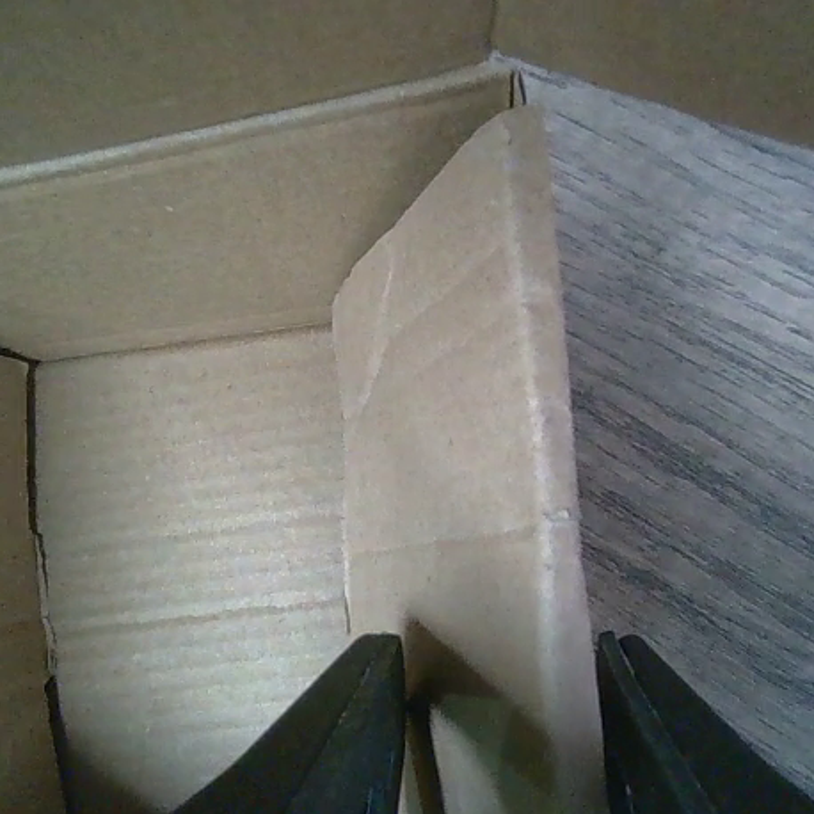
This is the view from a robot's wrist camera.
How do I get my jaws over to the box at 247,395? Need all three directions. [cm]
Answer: The fingertips need to go 5.1 centimetres left, 1.8 centimetres up and 5.8 centimetres forward.
